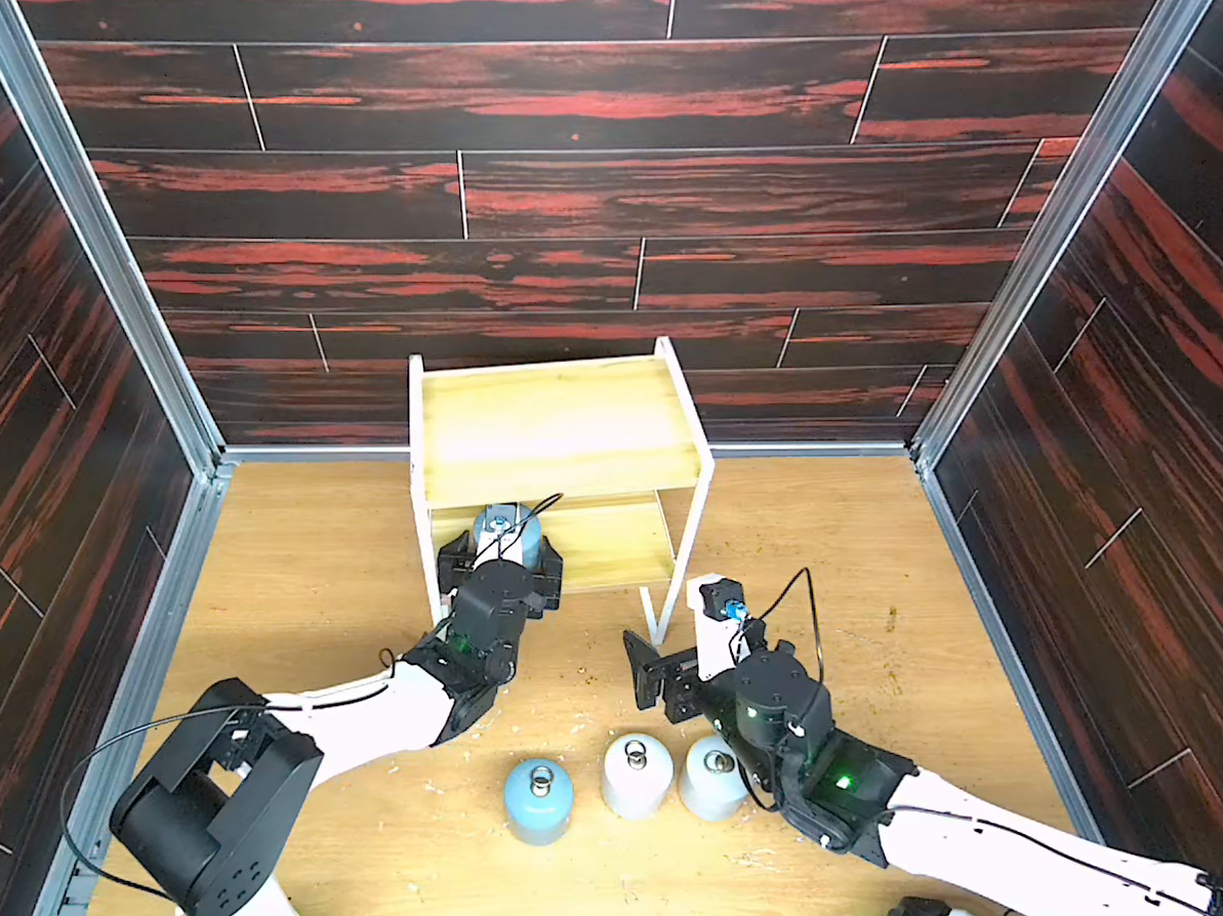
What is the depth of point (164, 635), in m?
1.044
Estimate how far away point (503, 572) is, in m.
0.694
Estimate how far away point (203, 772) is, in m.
0.517
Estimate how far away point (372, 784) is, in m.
0.890
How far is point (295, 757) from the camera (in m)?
0.467
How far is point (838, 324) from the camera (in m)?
1.068
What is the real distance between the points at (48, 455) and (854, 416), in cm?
114.1
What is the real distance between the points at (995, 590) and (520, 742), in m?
0.744
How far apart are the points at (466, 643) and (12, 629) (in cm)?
51.6
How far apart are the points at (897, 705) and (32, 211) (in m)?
1.184
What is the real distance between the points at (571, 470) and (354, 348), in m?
0.502
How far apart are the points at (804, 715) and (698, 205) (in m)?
0.646
